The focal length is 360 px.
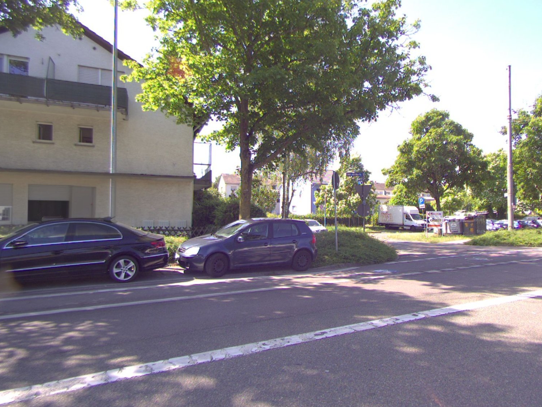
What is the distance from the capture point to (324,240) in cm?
1332

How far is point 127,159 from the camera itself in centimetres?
1781

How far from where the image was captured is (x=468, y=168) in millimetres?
28819

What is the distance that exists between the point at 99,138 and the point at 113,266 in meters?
10.9

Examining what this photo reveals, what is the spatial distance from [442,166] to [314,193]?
70.0 feet

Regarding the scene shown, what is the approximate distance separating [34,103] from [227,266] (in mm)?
12118

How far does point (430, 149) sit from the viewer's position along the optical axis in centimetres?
2636

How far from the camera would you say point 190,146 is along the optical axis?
62.7 feet

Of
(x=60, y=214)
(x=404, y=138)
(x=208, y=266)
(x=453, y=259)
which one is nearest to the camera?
(x=208, y=266)

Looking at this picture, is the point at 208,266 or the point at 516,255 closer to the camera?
the point at 208,266

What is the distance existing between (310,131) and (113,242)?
661 centimetres

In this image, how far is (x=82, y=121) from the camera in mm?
17255

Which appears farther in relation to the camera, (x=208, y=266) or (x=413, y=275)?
(x=208, y=266)

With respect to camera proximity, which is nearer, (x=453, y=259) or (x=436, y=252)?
(x=453, y=259)

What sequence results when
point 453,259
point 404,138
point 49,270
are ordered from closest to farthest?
point 49,270 → point 453,259 → point 404,138

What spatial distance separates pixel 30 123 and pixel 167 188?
6304mm

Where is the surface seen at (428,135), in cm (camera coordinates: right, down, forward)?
(1185, -491, 2602)

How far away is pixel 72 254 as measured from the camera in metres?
8.07

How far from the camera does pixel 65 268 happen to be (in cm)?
803

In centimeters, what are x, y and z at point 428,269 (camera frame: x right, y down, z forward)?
(437, 175, 959)

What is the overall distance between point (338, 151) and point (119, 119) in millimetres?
12413

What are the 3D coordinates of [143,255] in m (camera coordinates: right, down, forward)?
(-3.03, 1.19, 8.71)

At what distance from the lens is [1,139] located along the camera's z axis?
1623cm
